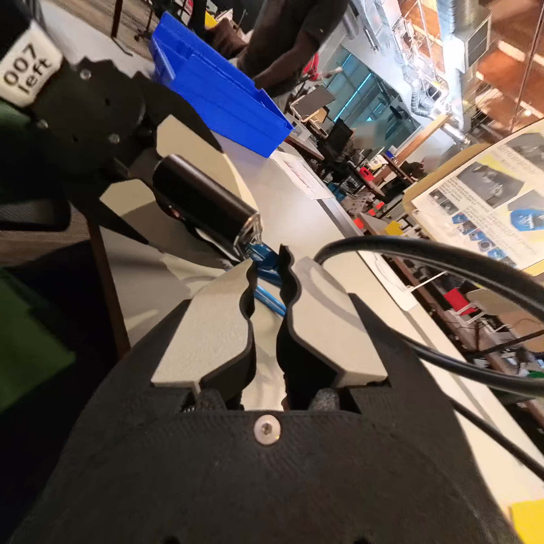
Question: Please report the distance between the lens and point (323, 257). Roughly is fine.
Answer: approximately 12 cm

Question: Is the switch @ (203, 203) nearer to the camera than the table @ (294, 206), or the other way round?
Answer: the switch

Question: Work out which of point (478, 100) and point (33, 67) is closer to the camera.
Answer: point (33, 67)

Question: How far from the camera would you say point (2, 543) is? Roughly is fine.
Answer: approximately 14 cm

Question: Find the distance between point (323, 257) and the table @ (294, 206). Roughly is fine.
Answer: approximately 45 cm

Question: between point (49, 451) and point (540, 159) which is further from camera
Answer: point (540, 159)

Question: how far away is point (178, 140) from the camera in this shot
Roughly is fine.
Answer: approximately 15 cm

Question: what's the real distance point (540, 159) to the switch @ (203, 203)
Roughly is fine.
Answer: approximately 82 cm

